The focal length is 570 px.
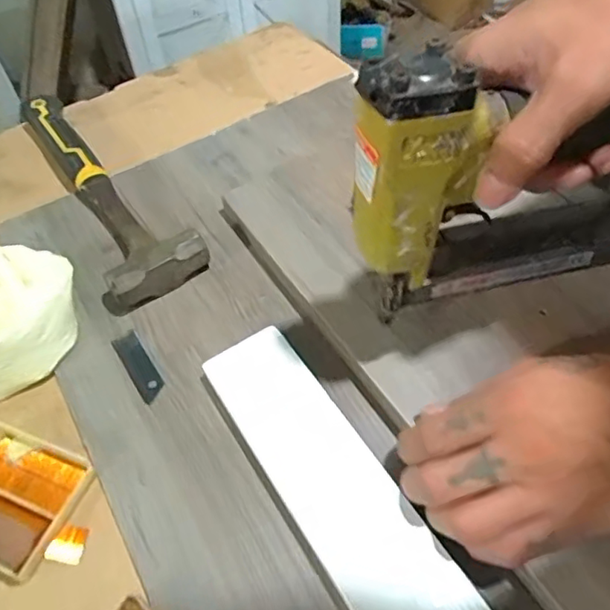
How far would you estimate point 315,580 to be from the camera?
0.969 ft

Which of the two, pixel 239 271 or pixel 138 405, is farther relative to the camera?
pixel 239 271

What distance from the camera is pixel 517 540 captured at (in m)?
0.264

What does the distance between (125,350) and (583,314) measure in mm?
298

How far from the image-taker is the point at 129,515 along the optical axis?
0.318m

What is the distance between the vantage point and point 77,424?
35.9 centimetres

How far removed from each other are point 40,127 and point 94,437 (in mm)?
313

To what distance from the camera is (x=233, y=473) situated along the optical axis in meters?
0.329

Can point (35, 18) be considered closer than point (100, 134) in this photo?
No

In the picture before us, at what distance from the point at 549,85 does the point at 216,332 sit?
0.251 meters

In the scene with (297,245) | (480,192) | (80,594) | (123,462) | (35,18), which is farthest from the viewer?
(35,18)

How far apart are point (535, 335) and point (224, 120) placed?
380 mm

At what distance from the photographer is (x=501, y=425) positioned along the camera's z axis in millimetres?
272

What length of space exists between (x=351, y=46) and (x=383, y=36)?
0.126m

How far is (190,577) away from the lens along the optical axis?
0.295 meters

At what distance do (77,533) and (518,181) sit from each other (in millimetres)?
291

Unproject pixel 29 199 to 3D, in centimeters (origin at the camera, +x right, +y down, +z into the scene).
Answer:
(-24.2, -9.3, 49.8)

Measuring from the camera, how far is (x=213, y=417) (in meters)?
0.352

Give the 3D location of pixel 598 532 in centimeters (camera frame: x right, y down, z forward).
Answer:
(13.8, 10.7, 27.0)

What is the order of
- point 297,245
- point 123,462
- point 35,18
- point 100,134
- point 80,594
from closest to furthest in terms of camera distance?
1. point 80,594
2. point 123,462
3. point 297,245
4. point 100,134
5. point 35,18

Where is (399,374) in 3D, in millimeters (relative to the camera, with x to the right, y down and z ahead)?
(57, 41, 341)

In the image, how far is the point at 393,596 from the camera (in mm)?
279

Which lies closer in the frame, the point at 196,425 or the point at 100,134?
the point at 196,425
